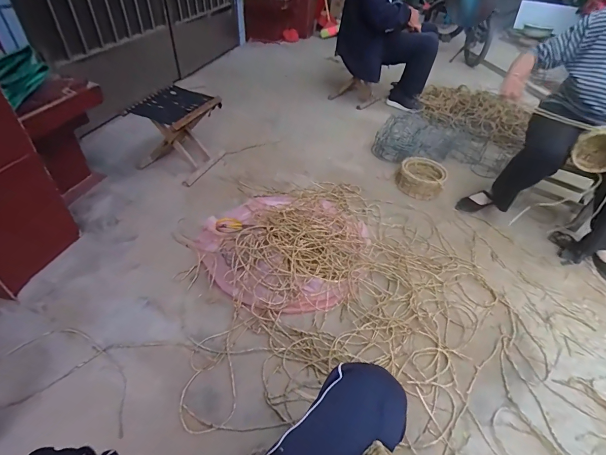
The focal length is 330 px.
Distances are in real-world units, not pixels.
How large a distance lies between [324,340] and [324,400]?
513mm

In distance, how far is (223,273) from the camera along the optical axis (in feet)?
3.793

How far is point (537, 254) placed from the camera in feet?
4.571

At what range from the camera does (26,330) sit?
95.8cm

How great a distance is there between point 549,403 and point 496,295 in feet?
1.199

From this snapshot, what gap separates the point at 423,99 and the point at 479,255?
4.779 feet

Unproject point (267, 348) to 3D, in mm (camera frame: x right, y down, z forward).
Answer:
(-105, 356, 988)

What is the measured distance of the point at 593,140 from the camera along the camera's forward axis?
112.2cm

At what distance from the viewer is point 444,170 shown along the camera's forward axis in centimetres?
168.3

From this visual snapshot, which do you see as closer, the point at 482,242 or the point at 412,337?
the point at 412,337

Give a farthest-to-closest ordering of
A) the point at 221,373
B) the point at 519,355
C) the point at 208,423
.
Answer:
the point at 519,355
the point at 221,373
the point at 208,423

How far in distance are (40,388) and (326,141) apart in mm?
1675

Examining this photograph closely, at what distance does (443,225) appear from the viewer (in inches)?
58.45

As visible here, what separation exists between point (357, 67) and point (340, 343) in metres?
1.922

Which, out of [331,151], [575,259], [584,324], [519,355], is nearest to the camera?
[519,355]

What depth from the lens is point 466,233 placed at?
145.7 centimetres

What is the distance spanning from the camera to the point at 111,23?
181.0cm

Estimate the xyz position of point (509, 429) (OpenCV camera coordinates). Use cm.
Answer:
(54.7, 53.4, 88.3)

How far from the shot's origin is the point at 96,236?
1211 millimetres

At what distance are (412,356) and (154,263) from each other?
90.4cm

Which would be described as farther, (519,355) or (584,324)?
(584,324)

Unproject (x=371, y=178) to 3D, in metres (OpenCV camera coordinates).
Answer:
(0.352, -0.250, 1.705)

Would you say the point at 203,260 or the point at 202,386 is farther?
the point at 203,260
